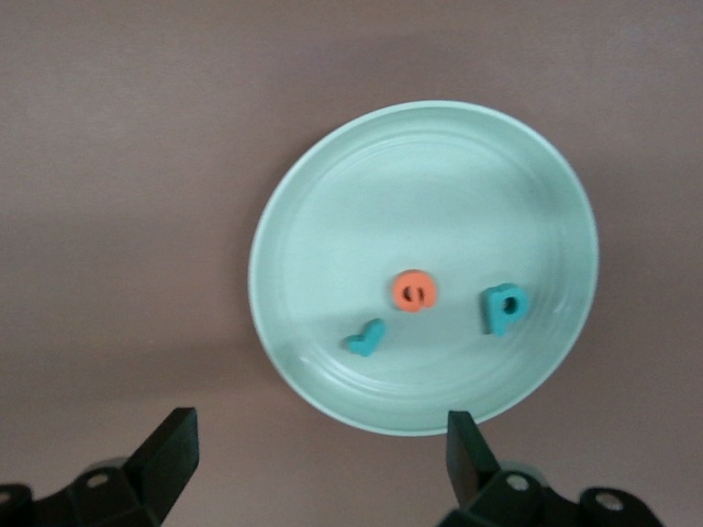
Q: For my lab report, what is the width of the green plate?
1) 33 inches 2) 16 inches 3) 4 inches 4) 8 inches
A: 4) 8 inches
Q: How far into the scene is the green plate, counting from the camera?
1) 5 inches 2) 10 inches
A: 2) 10 inches
